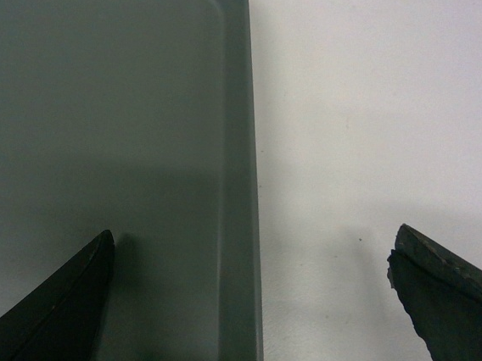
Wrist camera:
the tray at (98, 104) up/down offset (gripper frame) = up 2.6 centimeters
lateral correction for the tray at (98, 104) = left
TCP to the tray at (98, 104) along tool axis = 4.3 centimeters
